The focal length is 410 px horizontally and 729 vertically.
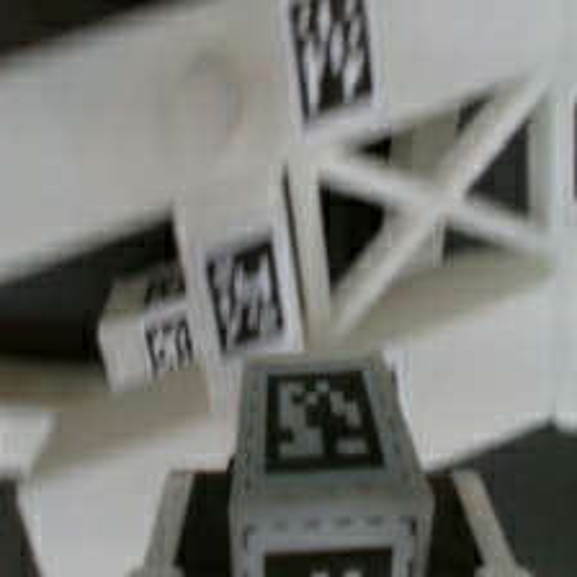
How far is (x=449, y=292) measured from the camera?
0.506 ft

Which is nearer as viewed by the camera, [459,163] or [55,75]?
[55,75]

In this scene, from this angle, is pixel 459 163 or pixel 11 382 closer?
pixel 459 163

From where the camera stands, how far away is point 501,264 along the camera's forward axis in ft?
0.52

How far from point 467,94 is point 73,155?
0.12 meters

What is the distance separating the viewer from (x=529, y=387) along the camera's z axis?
15.2 centimetres

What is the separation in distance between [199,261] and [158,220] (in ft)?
0.34

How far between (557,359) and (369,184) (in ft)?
0.27

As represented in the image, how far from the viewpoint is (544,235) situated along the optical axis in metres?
0.15

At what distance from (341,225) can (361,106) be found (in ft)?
0.33

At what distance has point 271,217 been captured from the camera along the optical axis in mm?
123

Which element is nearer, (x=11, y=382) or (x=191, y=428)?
(x=191, y=428)

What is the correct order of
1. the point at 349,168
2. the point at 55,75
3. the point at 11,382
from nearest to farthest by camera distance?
the point at 55,75
the point at 349,168
the point at 11,382

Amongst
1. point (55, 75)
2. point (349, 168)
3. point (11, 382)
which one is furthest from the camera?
point (11, 382)

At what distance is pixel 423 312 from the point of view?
0.15 metres

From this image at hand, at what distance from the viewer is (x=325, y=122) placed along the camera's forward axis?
4.88 inches

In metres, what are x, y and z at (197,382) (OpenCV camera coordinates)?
(-0.034, 0.020, 0.144)

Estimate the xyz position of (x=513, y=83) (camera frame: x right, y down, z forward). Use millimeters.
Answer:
(78, -40, 144)

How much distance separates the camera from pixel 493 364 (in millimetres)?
148

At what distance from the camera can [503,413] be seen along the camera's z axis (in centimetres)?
15.2

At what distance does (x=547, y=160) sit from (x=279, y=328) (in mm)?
104

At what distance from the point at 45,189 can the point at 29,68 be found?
1.8cm

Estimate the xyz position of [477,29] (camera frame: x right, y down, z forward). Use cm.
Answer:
(5.7, -4.4, 12.5)
